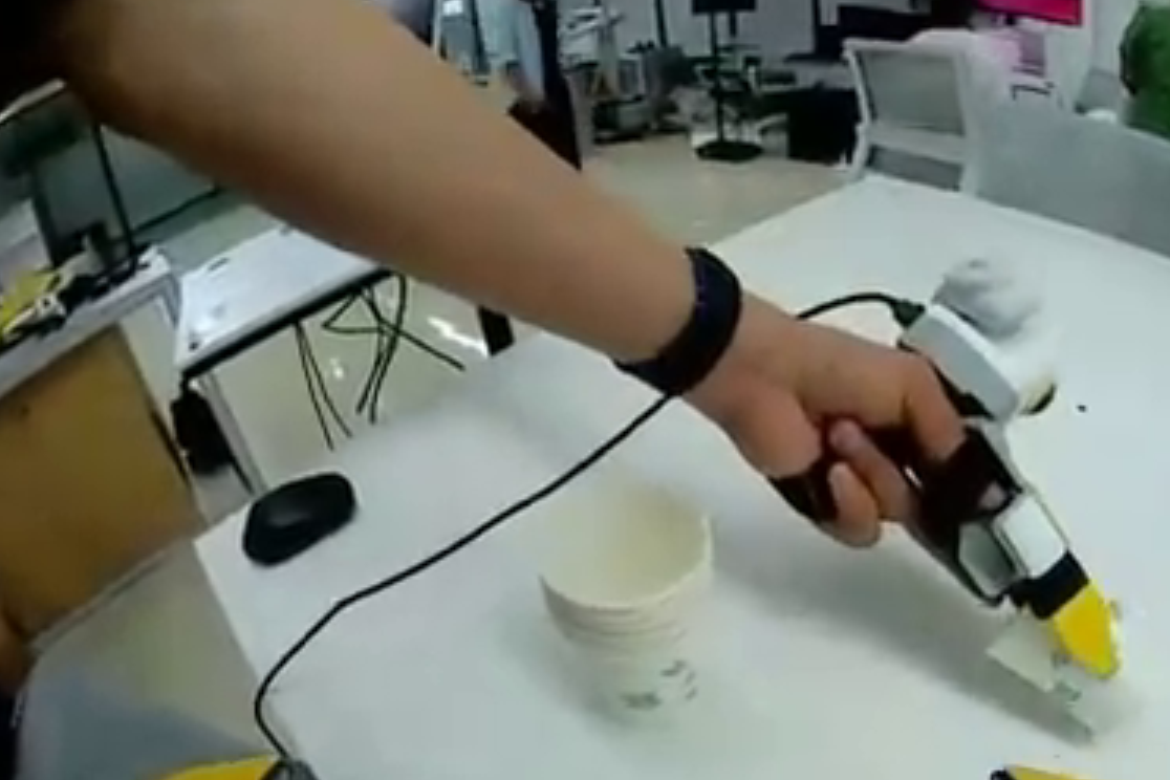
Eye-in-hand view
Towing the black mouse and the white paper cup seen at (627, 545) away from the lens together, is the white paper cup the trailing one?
yes
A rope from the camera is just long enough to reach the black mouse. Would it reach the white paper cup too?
yes
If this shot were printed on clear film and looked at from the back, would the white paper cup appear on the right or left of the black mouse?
left
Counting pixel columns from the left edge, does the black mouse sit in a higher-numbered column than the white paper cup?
no
